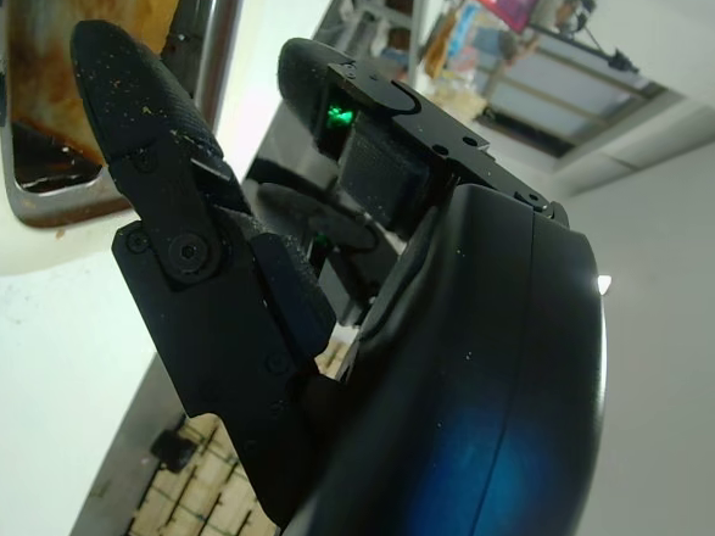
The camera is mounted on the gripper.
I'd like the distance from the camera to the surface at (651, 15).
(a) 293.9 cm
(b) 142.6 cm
(a)
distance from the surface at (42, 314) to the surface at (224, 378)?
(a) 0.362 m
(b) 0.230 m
(a)
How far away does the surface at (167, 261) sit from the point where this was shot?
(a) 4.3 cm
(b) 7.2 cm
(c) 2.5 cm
(b)
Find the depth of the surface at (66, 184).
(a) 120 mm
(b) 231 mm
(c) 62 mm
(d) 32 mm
(a)
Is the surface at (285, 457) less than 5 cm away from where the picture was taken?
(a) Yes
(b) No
(b)
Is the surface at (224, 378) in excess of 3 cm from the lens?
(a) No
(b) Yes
(b)
